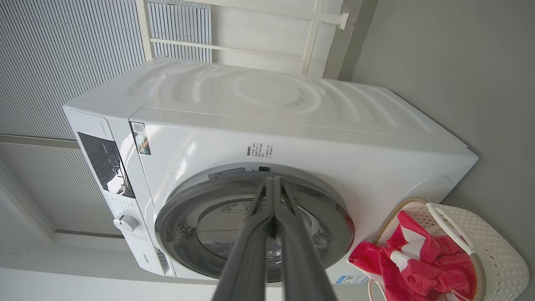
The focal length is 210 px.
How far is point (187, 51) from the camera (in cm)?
116.1
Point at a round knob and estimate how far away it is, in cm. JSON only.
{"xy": [125, 222], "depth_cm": 48.3}
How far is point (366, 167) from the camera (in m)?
0.41
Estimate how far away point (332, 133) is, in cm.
39.7
